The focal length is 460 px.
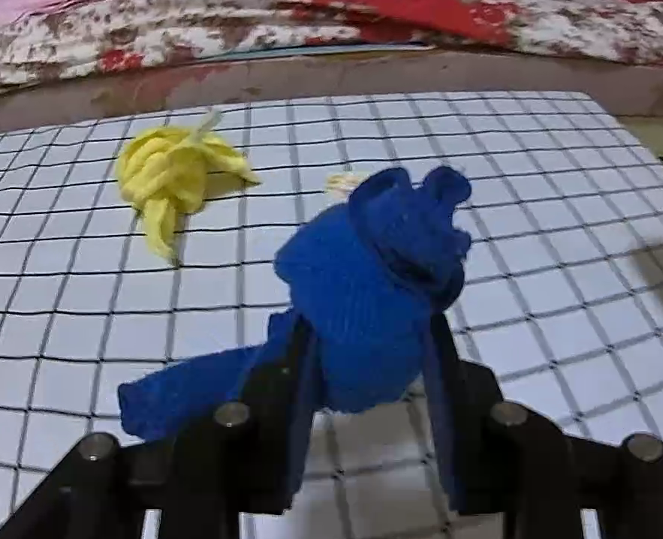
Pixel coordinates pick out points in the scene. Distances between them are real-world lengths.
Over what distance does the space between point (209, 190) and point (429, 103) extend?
265mm

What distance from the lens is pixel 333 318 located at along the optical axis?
105 mm

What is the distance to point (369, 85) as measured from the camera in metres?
0.54

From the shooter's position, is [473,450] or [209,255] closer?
[473,450]

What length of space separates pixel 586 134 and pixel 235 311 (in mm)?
415

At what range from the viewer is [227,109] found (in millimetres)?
471

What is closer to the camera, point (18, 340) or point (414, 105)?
point (18, 340)

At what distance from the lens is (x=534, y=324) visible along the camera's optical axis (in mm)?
272

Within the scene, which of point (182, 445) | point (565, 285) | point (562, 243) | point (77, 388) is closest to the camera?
point (182, 445)

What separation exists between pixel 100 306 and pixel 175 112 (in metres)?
0.27

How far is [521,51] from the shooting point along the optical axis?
533 millimetres

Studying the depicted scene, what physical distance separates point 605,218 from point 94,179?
459mm

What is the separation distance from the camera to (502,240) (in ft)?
1.07

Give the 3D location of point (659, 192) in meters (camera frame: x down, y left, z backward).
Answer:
(-0.066, -0.322, -0.363)

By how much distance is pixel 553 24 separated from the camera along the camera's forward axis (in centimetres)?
53.2

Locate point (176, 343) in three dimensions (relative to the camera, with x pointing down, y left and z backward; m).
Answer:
(0.047, 0.094, -0.268)

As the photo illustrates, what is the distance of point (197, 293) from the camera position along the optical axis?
29.7 cm

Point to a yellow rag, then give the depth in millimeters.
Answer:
(176, 176), 321 millimeters

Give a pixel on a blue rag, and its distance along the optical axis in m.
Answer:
[375, 289], 0.104 m
